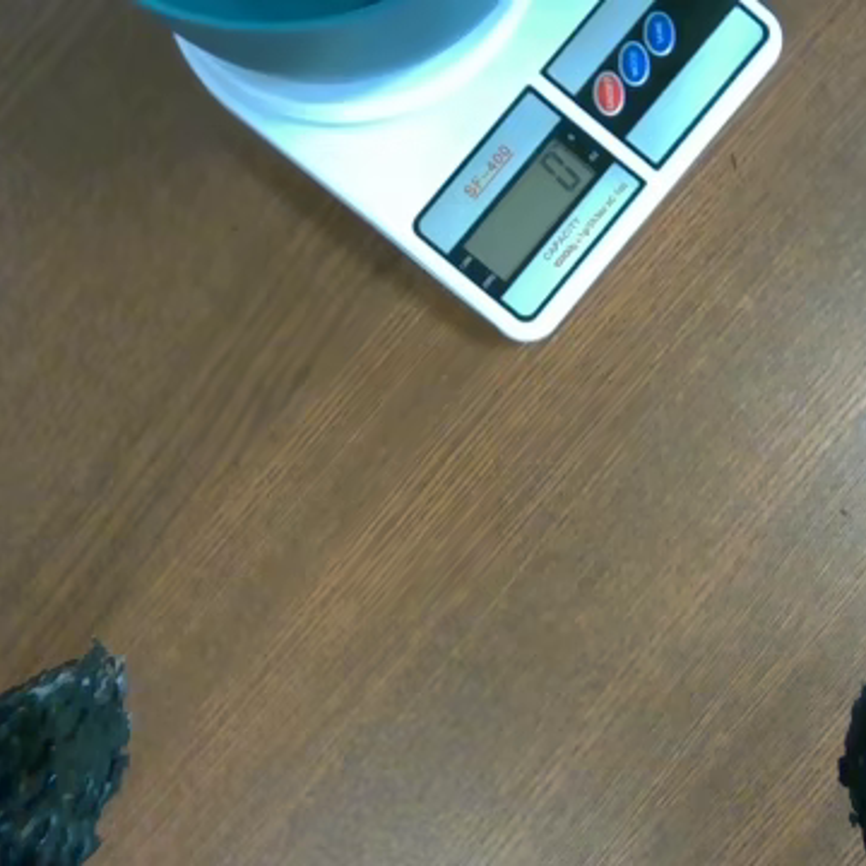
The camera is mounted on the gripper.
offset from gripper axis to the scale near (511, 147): Right 4 mm; up 41 mm.
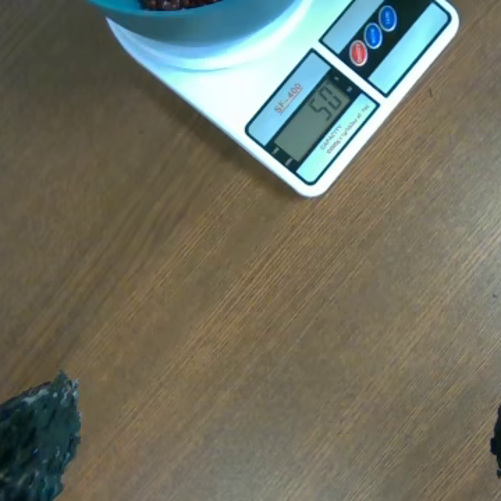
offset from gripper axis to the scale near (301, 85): Right 4 mm; up 41 mm.
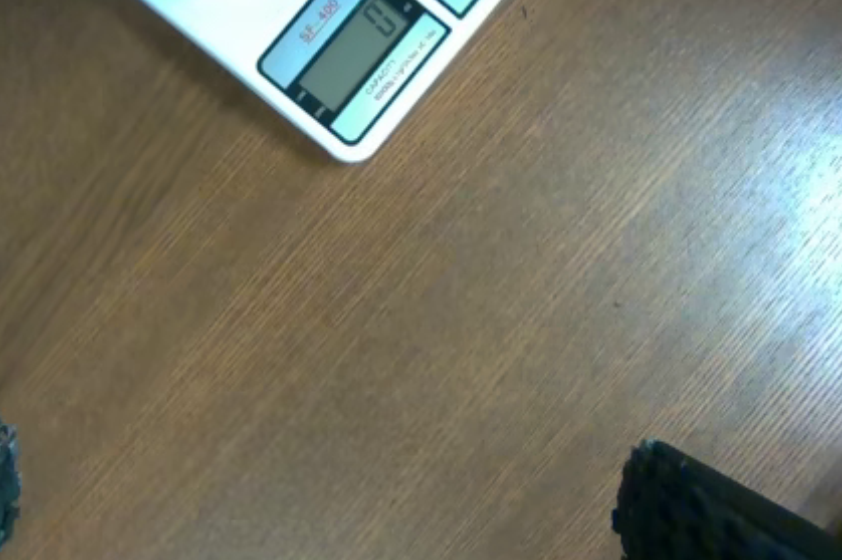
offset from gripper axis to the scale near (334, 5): Right 3 mm; up 39 mm.
